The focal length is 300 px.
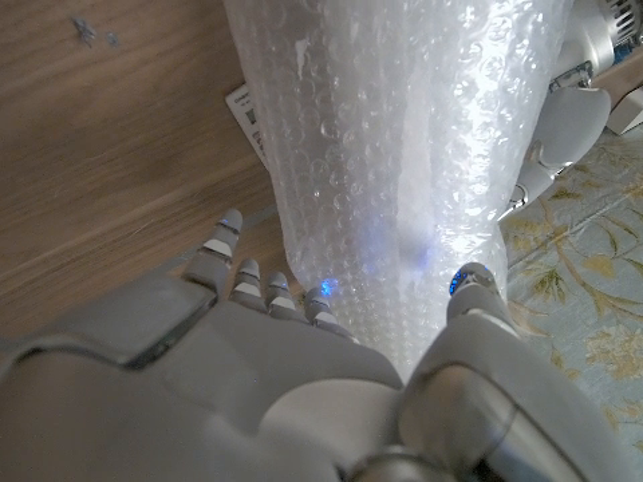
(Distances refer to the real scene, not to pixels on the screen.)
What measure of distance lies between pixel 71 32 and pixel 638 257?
2.388ft

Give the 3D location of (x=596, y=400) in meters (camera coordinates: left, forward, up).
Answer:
(-0.378, 0.394, -0.203)

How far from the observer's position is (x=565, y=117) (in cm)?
20.9

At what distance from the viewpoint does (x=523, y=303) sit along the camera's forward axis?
0.48 m

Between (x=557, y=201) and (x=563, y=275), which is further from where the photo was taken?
(x=557, y=201)

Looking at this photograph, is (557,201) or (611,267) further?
(557,201)

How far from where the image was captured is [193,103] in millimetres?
239

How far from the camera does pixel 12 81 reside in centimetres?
18.3

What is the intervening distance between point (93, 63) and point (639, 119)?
90.8cm

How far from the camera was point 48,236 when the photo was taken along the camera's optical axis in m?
0.26

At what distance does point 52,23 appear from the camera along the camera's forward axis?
17.4 cm

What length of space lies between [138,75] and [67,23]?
0.131 ft

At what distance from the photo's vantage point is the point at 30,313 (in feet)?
1.03

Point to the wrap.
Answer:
[402,147]

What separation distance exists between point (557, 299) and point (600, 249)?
0.12 metres

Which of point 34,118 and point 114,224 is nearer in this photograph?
point 34,118

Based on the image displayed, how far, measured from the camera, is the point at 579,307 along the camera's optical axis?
45.2 cm

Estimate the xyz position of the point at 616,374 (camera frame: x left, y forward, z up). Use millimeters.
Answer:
(-412, 401, -172)
